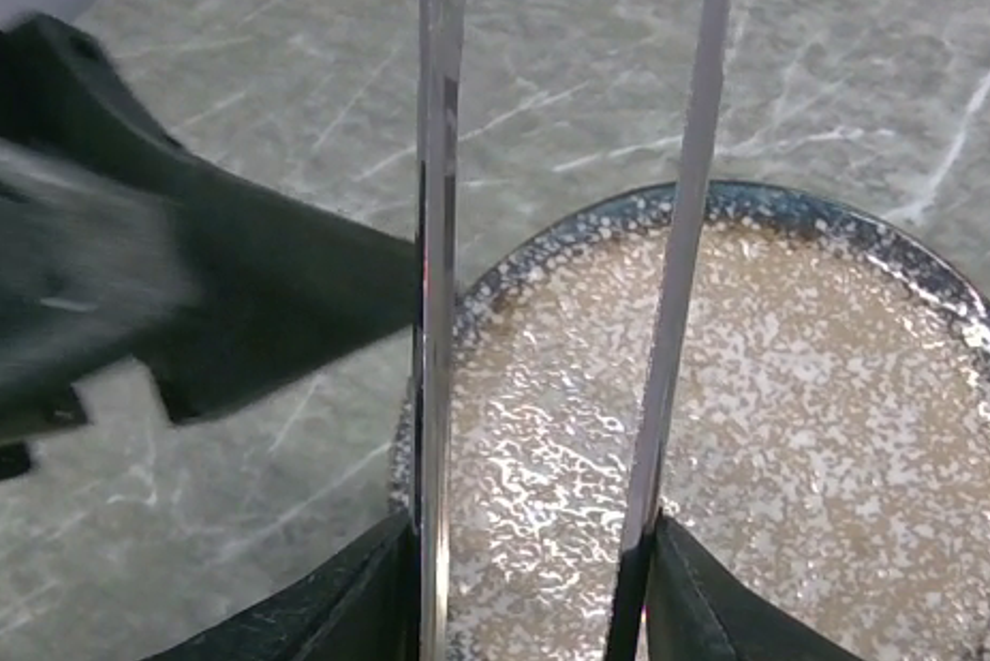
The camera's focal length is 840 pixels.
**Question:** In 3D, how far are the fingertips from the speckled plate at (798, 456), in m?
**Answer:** 0.232 m

